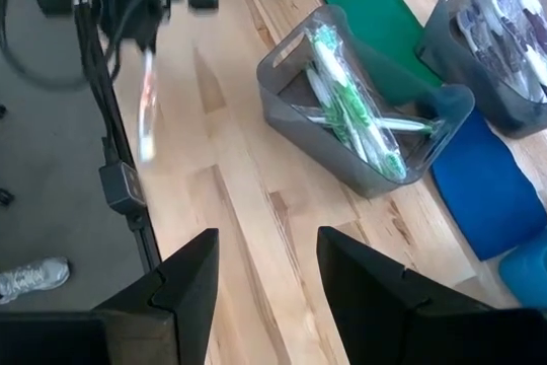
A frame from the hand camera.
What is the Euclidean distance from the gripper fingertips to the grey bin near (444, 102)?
Around 13.7 in to the grey bin near (444, 102).
